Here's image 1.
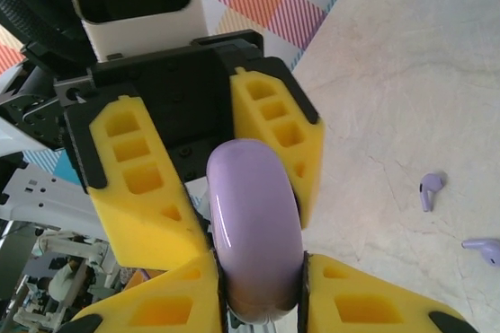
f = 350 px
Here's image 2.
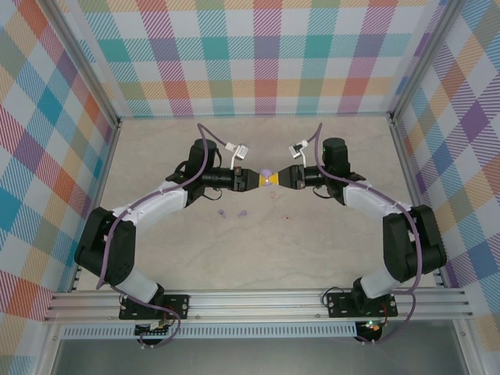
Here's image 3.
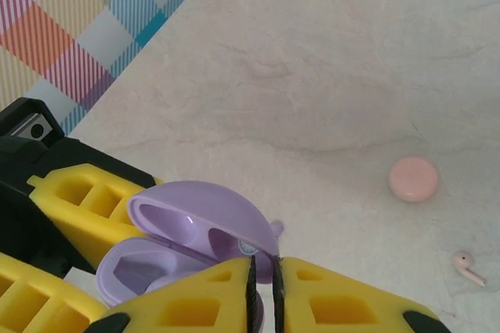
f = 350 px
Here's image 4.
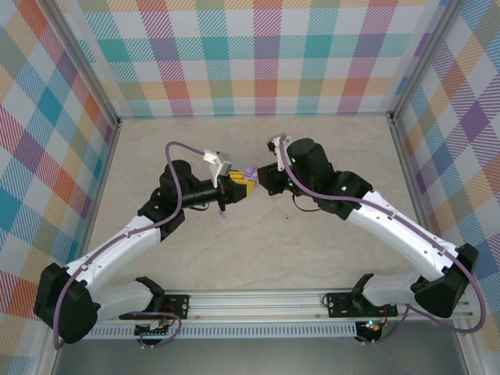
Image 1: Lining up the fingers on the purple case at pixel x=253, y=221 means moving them 0.2 centimetres left and 2.3 centimetres up.
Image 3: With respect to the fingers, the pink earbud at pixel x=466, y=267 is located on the right.
